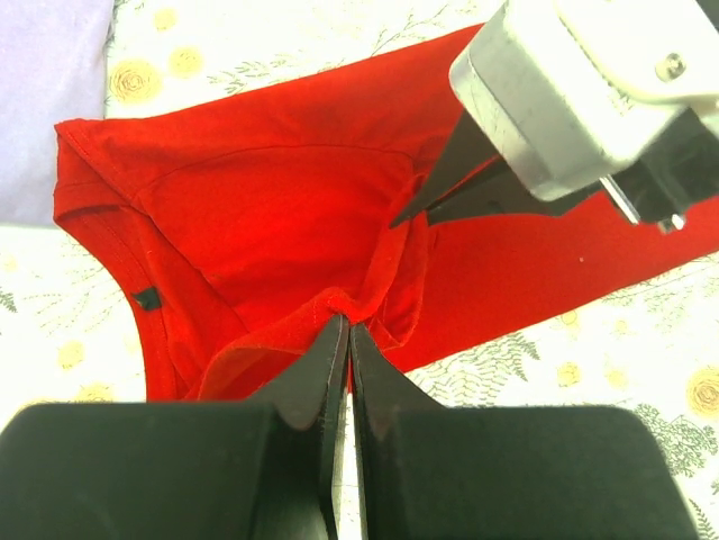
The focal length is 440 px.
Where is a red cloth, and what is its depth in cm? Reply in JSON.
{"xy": [248, 205], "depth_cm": 32.0}
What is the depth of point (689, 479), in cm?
33.7
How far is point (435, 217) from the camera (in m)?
0.22
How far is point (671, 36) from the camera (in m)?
0.09
